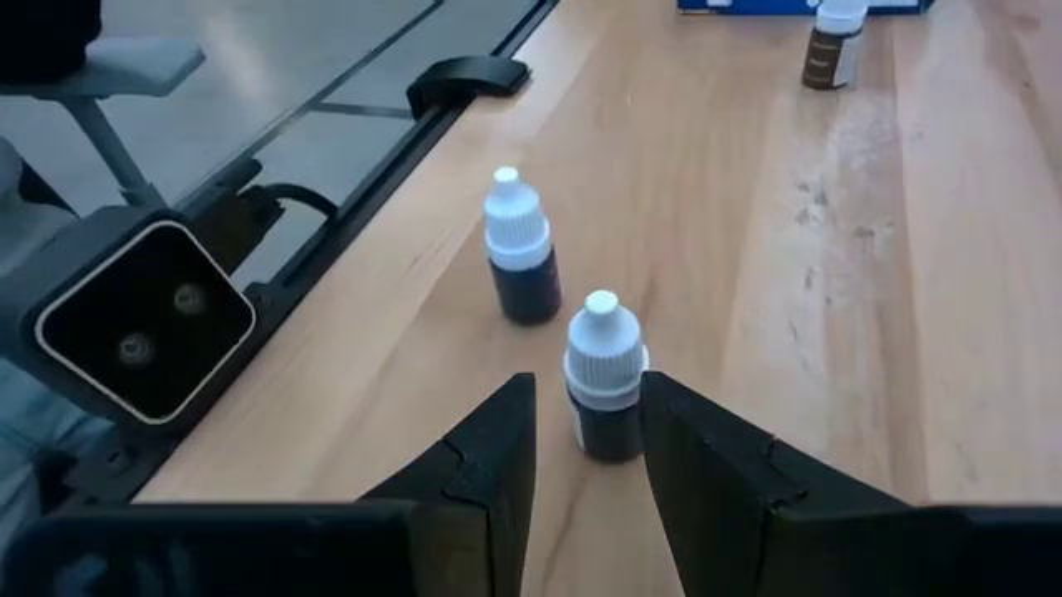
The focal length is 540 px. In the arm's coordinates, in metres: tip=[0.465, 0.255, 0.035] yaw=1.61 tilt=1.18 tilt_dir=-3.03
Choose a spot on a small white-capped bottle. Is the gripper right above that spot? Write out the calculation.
Small white-capped bottle: pixel (606, 398)
Where the gripper would land: (584, 391)
Offset right in the image ≈ 0.004 m
Offset up in the image ≈ -0.001 m
Image right, in the arm's axes = (cos(yaw), sin(yaw)) = (cos(1.61), sin(1.61)) = (-0.039, 0.999)
Image up, in the arm's axes = (-sin(yaw), cos(yaw)) = (-0.999, -0.039)
Move = offset right × image right + offset up × image up = 0.004 × (-0.039, 0.999) + (-0.001) × (-0.999, -0.039) = (0.001, 0.004) m
New position = tip + move = (0.465, 0.255) + (0.001, 0.004) = (0.466, 0.259) m
Distance to move = √(0.001² + 0.004²) = 0.004 m
Lined up (within 0.02 m)? 0.004 < 0.02, so yes
